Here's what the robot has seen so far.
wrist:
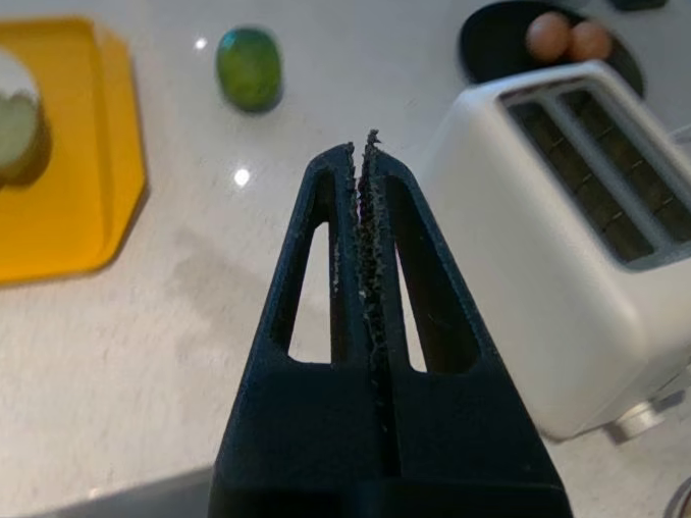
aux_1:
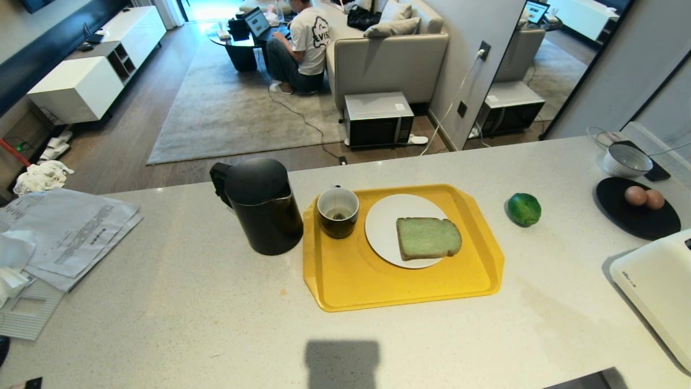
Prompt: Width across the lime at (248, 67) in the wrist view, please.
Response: About 0.06 m.

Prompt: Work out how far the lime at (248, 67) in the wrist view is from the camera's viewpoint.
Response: I'd estimate 0.59 m.

